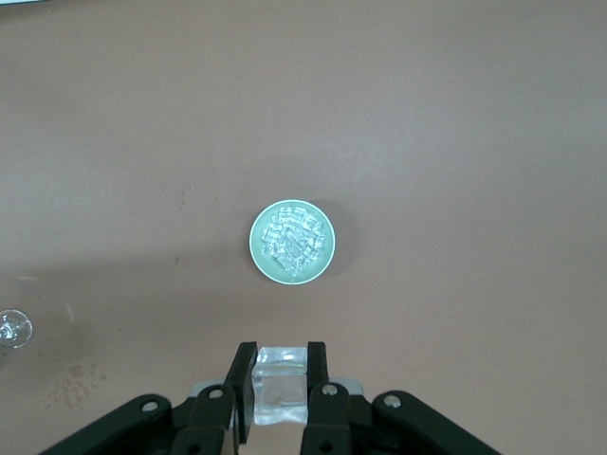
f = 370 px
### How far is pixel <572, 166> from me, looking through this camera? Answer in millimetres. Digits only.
604

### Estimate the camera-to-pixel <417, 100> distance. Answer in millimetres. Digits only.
598

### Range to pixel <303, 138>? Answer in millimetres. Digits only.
607

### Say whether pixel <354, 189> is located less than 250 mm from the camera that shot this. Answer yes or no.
no

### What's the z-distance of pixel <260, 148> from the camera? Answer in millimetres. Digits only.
610

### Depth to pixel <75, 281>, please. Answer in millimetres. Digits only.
635

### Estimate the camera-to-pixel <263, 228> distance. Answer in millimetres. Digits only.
592

